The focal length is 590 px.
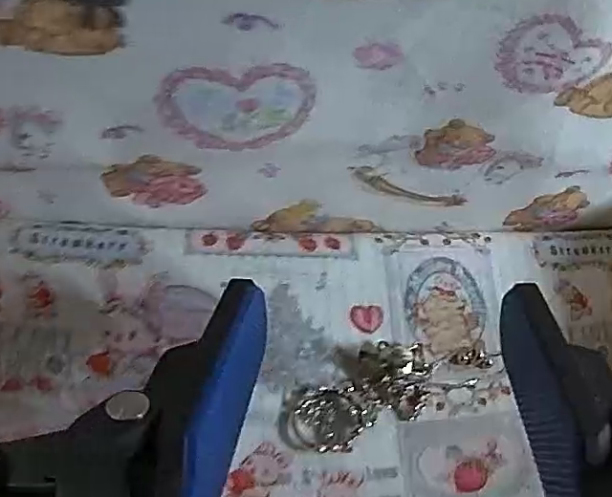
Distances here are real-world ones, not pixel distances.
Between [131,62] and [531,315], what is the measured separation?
0.312ft

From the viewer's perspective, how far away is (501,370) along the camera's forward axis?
0.589 feet

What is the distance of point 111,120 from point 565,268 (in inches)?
6.24

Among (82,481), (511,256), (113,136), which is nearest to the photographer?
(82,481)

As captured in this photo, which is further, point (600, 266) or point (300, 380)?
point (600, 266)

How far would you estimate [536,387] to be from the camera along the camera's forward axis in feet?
0.312

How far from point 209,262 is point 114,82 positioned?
0.241 ft

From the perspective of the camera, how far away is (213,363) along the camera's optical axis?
0.094 m

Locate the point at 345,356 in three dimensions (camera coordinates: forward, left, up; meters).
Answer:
(0.176, -0.011, -0.033)

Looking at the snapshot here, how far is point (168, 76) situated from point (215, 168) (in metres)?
0.038

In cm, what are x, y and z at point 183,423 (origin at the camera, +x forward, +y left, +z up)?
(8.2, 1.8, -2.6)

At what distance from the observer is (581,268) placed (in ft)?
0.650

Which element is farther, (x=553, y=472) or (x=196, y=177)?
(x=196, y=177)

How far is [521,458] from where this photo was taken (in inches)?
6.59

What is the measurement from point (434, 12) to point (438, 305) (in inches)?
4.11

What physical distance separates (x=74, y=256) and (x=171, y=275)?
0.104 feet

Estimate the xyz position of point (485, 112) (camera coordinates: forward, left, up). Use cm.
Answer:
(14.0, -4.5, 3.4)

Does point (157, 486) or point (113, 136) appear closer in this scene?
point (157, 486)

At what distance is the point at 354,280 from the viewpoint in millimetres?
187

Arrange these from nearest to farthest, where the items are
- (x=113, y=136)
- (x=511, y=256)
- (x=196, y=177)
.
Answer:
(x=113, y=136), (x=196, y=177), (x=511, y=256)

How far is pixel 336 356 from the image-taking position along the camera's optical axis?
0.176 meters

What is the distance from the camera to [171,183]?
0.163 metres

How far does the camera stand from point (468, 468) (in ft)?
0.540
